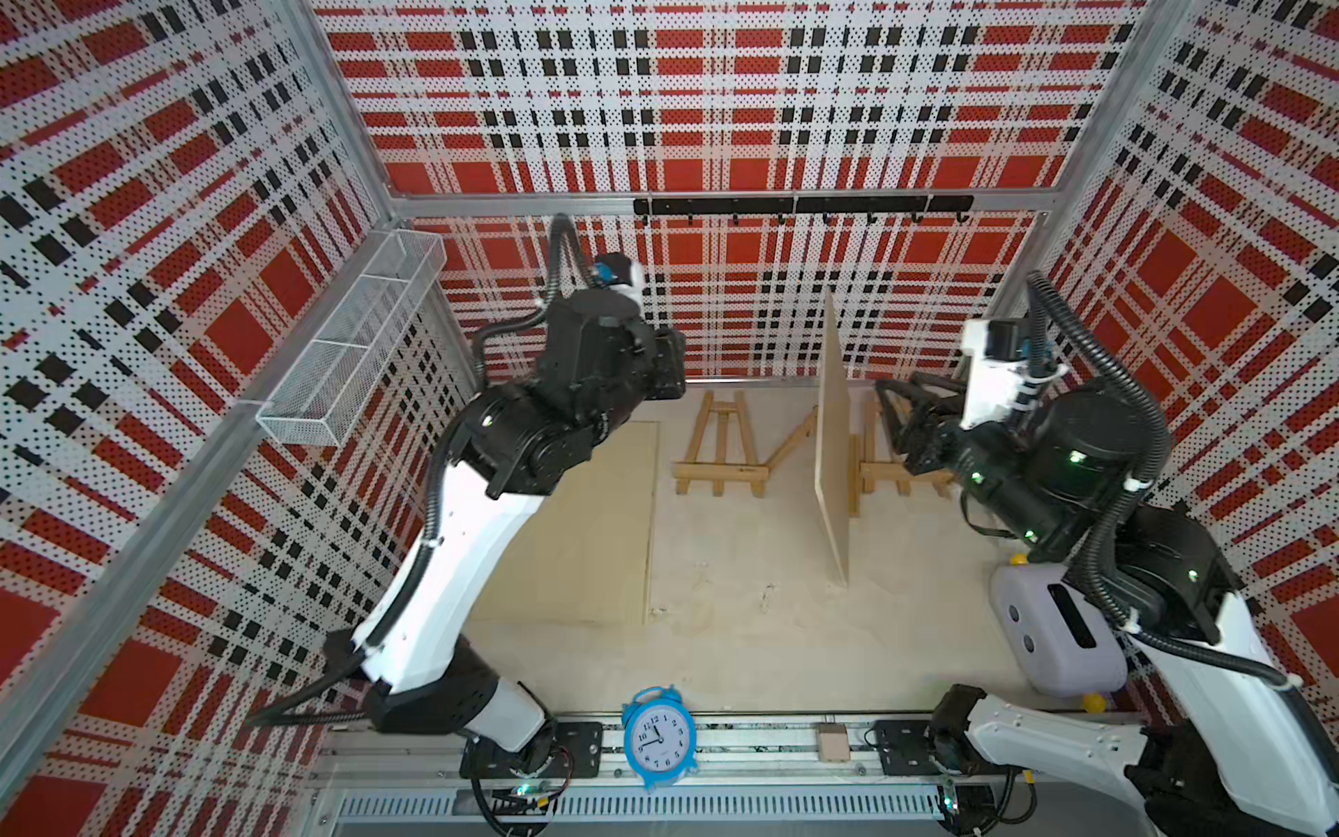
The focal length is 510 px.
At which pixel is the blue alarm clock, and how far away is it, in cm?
(660, 739), 73.5 cm
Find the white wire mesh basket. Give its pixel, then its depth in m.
(332, 383), 0.719 m
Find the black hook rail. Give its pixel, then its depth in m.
(826, 206), 0.902 m
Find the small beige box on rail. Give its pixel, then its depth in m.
(834, 745), 0.749 m
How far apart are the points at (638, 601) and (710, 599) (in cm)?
12.7
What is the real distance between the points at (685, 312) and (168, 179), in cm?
79.5
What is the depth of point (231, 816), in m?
0.614
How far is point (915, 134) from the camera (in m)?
0.842
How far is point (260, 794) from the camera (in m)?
0.652
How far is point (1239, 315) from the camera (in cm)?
61.8
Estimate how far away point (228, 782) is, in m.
0.610
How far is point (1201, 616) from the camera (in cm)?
33.8
